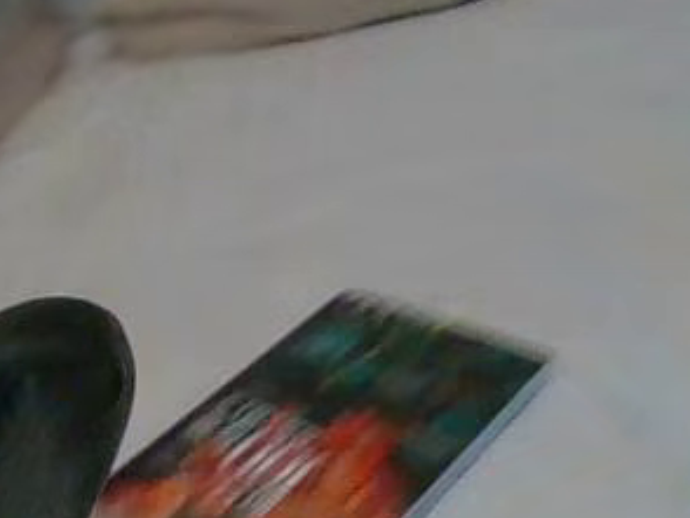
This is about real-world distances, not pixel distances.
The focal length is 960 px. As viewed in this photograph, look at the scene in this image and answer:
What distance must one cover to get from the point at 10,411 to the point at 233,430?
421 mm

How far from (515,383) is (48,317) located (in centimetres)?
40.7

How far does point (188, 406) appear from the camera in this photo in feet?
1.705

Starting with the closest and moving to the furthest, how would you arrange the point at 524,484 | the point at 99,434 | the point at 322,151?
the point at 99,434 < the point at 524,484 < the point at 322,151

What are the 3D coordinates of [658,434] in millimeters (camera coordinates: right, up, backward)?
(145, -81, -443)

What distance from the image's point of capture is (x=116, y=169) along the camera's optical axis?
862 millimetres

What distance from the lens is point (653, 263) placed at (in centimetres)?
57.6

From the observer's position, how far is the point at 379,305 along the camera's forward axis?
1.879 ft

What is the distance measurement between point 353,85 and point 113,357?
85.7 centimetres

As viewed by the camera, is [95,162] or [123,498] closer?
[123,498]

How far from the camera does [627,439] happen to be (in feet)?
1.454

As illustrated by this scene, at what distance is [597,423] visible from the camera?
456 millimetres

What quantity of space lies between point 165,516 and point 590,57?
2.064 ft

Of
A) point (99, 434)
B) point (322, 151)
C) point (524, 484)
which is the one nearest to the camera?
point (99, 434)

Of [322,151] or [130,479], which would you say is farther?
[322,151]

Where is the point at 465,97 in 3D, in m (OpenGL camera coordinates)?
(0.109, 0.147, -0.868)

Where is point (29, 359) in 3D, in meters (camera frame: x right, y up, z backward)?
(-0.027, -0.009, -0.082)

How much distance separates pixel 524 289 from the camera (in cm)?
57.3

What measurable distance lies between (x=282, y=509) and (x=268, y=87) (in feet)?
2.019

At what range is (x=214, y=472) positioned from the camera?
0.460 m

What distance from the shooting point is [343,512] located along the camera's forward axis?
0.421 metres

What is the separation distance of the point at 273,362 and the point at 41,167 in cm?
46.0
